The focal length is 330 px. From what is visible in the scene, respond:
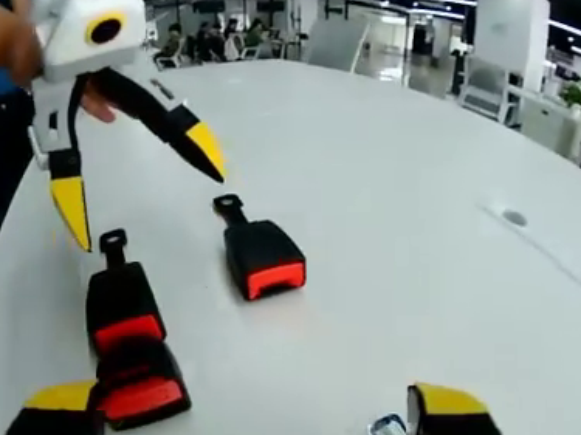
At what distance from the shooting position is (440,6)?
15.853ft

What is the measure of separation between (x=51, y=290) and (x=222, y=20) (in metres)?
7.052

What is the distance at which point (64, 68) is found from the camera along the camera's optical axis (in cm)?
16.5

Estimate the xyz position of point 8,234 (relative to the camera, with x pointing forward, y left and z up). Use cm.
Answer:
(28.9, 33.8, -1.3)

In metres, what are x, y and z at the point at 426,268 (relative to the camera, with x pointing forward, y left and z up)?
(0.276, -0.124, -0.043)

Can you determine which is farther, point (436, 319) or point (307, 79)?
point (307, 79)

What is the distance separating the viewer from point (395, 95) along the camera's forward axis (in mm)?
973

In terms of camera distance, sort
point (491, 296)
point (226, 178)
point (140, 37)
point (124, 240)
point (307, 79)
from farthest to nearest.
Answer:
1. point (307, 79)
2. point (226, 178)
3. point (124, 240)
4. point (491, 296)
5. point (140, 37)

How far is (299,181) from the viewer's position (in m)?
0.402

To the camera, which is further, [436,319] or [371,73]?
[371,73]

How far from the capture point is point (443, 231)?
0.327m

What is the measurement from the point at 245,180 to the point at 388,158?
0.227 metres

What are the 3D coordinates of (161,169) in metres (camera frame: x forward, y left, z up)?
(0.430, 0.177, 0.070)

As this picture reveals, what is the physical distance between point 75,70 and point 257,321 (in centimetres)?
22.2

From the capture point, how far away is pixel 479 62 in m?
2.362

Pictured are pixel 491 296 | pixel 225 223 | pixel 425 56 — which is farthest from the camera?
pixel 425 56

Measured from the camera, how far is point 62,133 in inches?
6.93

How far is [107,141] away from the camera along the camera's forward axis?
0.544 m

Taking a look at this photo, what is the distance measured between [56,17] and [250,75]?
112.8cm

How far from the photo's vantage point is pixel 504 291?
0.253 meters

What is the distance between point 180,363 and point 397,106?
833 millimetres

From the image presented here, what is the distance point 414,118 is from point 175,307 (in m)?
0.705
